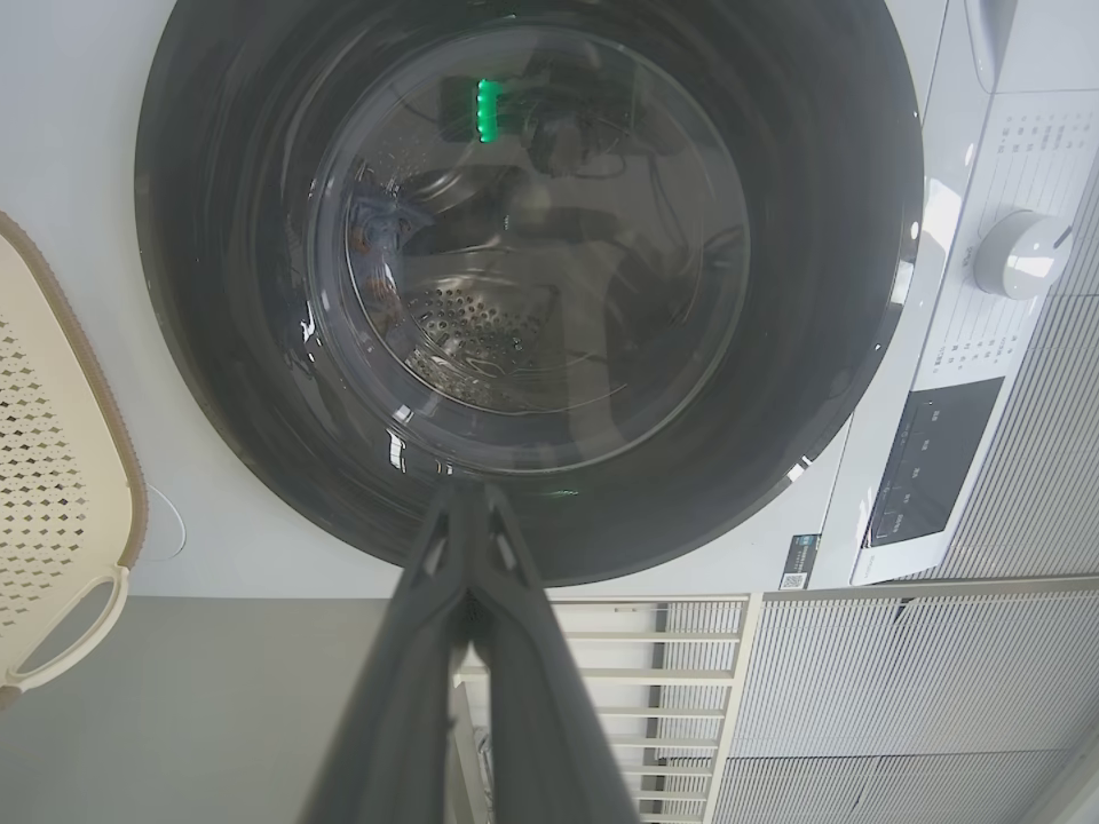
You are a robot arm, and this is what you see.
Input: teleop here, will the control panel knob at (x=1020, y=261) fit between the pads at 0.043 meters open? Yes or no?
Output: No.
